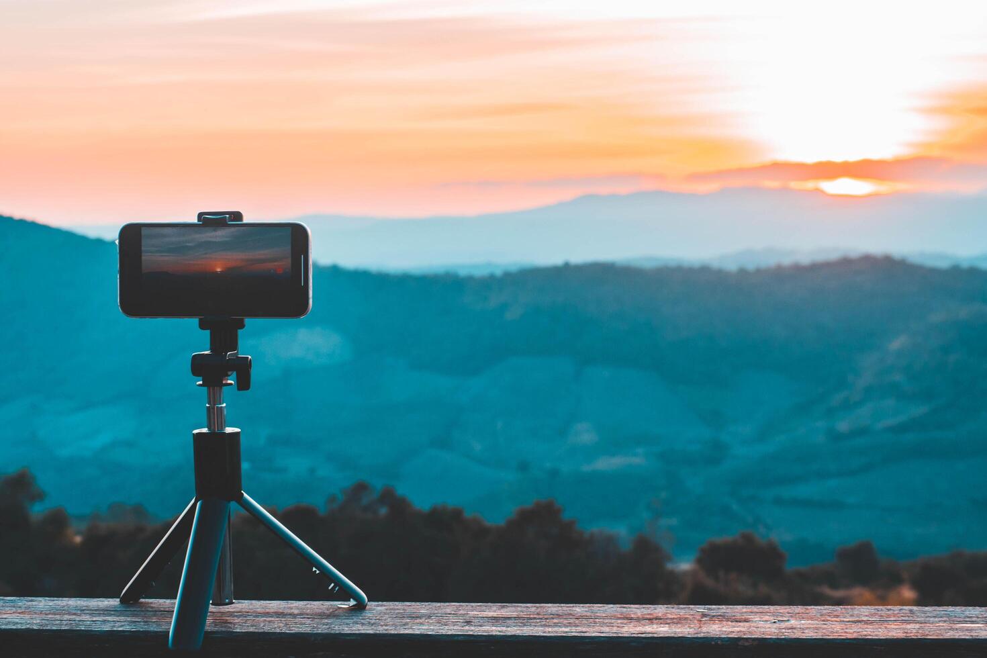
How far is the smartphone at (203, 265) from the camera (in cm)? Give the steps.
Opposite edges: (118, 270), (311, 270)
Real size across the line of sight: about 39.2 cm
Apparent size = 311 - 118 = 193 px
Focal length: about 1000 px
Depth = focal length * real size / apparent size = 1000 * 39.2 / 193 = 203.1 cm
